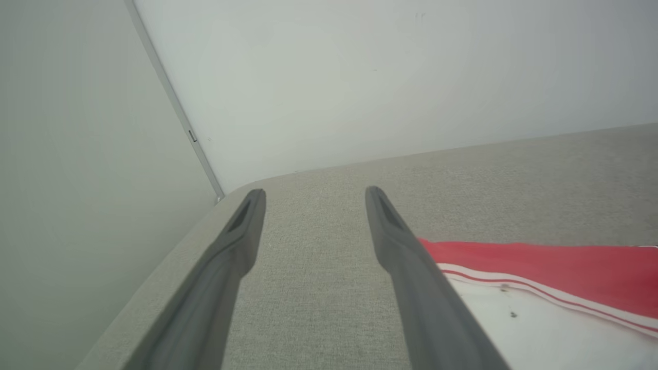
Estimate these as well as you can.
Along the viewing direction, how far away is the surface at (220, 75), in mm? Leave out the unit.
686
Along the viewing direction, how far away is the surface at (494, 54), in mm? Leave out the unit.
554
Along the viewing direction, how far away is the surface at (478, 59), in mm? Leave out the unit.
564
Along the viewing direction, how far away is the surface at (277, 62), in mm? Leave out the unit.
646
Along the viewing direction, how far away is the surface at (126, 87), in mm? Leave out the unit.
585
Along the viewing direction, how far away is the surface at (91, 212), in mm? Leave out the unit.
486
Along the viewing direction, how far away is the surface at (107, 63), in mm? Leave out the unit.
542
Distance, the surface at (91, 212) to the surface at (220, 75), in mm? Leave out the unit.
441
